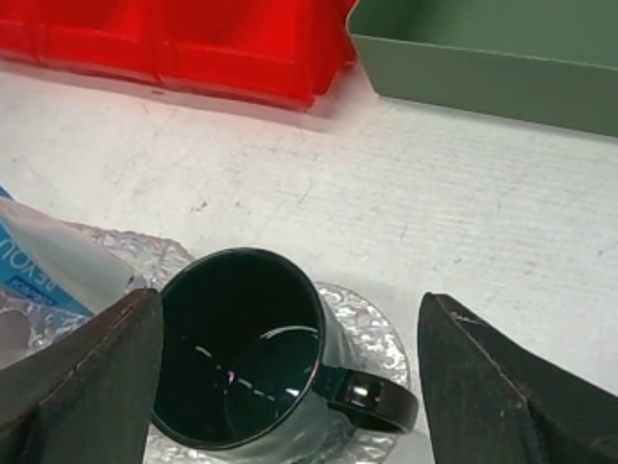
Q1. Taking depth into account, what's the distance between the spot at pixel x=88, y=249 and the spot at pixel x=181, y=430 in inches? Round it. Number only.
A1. 4

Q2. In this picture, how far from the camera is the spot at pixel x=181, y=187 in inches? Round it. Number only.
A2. 18

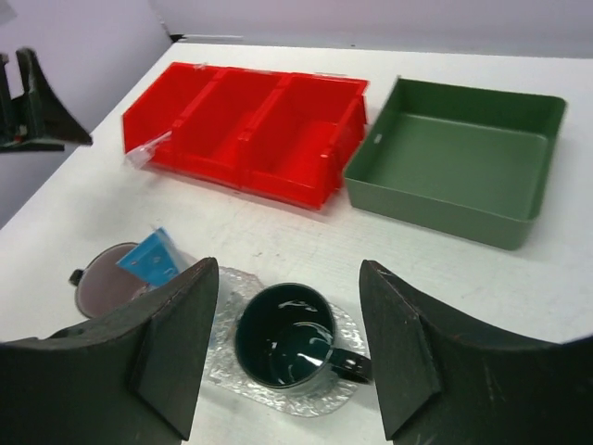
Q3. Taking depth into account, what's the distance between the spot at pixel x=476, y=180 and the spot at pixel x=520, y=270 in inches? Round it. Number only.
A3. 5

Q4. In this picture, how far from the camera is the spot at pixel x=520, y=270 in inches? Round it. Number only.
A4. 15

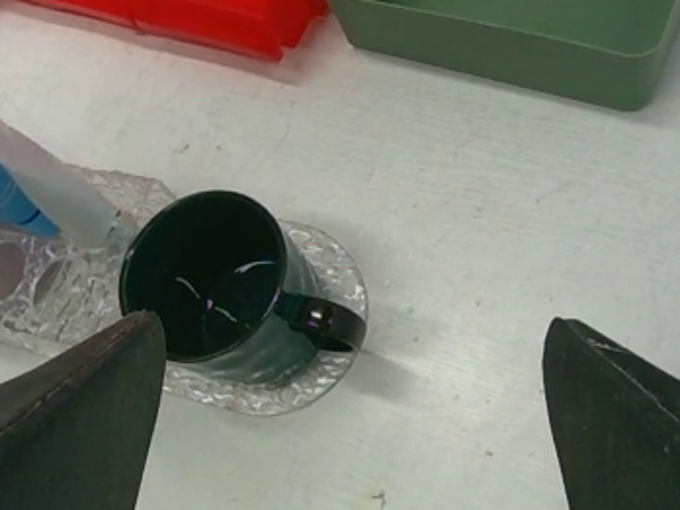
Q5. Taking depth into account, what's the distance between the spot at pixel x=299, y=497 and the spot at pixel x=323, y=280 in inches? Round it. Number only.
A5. 5

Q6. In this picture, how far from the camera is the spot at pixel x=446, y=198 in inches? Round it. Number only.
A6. 18

